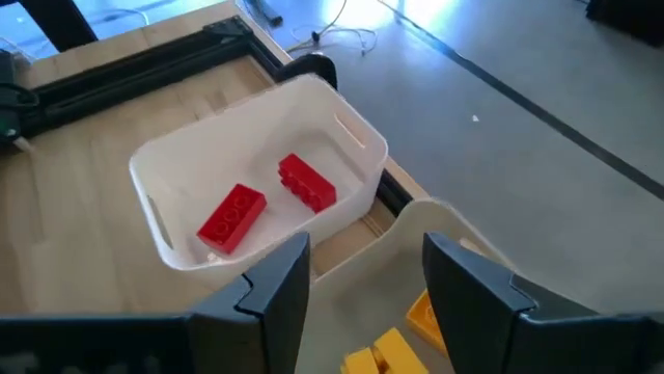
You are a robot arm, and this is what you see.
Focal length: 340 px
Input: Of the gripper's left or right sides in the wrist camera view, which one lacks the red block at column 231, row 219? Return JSON.
Output: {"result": "right"}
Input: If this photo were flipped top to bottom, would the red block at column 231, row 219 appear to the left or right of the yellow-orange block at column 420, row 317? Return JSON.
Output: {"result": "left"}
Input: If the photo were a map with north at the top, would the yellow block at column 405, row 358 be north of the red block at column 231, row 219? Return JSON.
Output: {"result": "no"}
